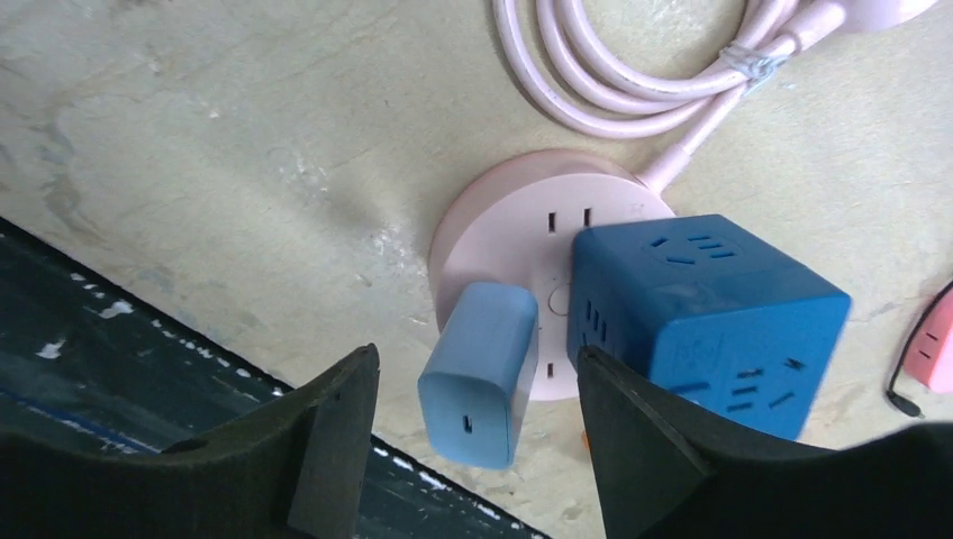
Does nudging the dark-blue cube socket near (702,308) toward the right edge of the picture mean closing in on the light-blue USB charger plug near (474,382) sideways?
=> no
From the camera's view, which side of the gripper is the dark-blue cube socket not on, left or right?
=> left
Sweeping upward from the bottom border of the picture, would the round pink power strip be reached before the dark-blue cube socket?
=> no
